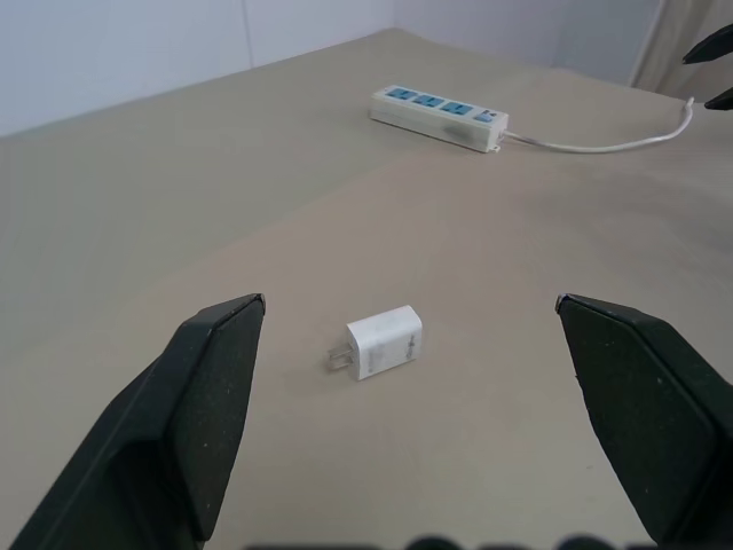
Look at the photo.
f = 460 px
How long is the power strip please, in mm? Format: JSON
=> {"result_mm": 179}
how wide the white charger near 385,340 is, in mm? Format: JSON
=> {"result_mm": 36}
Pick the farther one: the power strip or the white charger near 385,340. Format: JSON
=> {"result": "power strip"}
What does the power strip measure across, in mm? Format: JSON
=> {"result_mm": 53}
